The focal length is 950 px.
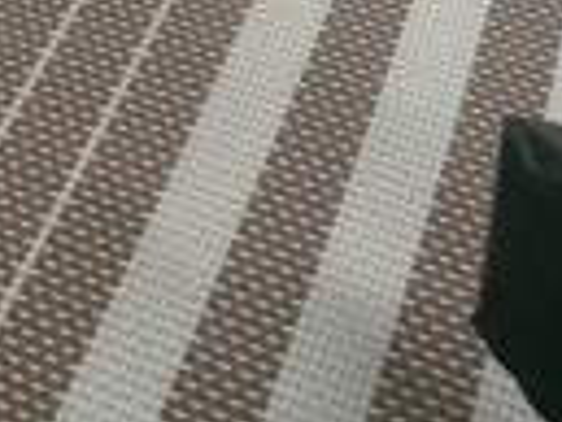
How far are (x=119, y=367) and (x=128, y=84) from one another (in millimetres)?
42

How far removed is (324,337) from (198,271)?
0.058 ft

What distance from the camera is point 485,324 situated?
0.122 meters

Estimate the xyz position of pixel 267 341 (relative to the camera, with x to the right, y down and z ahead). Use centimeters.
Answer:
(-0.2, 1.6, 12.2)

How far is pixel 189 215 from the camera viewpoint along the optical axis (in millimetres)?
129

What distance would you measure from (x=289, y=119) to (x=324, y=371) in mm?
37

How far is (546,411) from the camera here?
0.308 feet

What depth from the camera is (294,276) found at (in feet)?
0.416

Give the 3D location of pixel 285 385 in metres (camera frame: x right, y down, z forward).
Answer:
(0.000, 0.021, 0.120)

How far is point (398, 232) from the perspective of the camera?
13.2cm

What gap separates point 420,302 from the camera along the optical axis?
12.8 cm

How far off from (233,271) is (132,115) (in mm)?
27

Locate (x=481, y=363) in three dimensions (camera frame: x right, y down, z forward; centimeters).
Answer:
(2.4, 1.8, 12.6)

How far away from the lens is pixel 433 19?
0.493 feet

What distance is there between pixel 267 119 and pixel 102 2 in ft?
0.106

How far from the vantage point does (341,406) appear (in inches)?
4.73

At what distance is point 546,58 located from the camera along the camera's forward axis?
0.150m
